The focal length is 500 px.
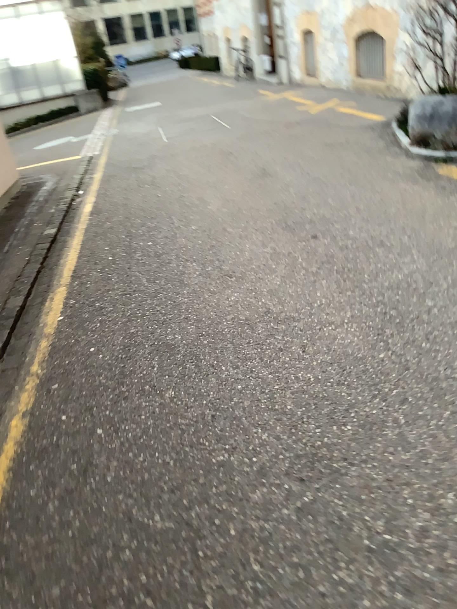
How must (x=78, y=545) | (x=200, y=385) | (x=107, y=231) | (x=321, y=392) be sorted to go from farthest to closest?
(x=107, y=231) > (x=200, y=385) > (x=321, y=392) > (x=78, y=545)

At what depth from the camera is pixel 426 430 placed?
1769mm

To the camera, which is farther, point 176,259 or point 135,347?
point 176,259

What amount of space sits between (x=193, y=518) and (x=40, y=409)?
3.43 feet

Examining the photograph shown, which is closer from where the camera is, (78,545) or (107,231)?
(78,545)

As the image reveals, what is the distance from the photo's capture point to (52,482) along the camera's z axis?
6.19 feet

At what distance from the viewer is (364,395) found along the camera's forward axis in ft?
6.56

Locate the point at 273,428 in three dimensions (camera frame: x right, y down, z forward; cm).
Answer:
(18, 50, 193)

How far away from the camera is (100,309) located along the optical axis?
319 centimetres

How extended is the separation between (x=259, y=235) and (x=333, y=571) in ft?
8.98

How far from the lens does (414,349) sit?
2.20 m

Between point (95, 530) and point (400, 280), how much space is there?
6.50 ft

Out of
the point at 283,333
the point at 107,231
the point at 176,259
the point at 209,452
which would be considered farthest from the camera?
the point at 107,231

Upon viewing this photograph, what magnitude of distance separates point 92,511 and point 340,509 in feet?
2.74

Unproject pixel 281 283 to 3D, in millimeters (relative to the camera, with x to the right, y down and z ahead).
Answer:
(324, -90, 3047)

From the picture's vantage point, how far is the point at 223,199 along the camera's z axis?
4.77 metres

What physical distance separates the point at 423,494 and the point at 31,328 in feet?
8.05

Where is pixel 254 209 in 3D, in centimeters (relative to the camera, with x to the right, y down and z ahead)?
(24, -77, 438)

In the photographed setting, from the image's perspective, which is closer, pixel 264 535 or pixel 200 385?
pixel 264 535

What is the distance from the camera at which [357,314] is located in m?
2.56

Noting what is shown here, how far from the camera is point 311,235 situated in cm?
364

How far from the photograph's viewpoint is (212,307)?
2928 mm

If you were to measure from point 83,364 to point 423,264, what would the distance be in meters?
1.97
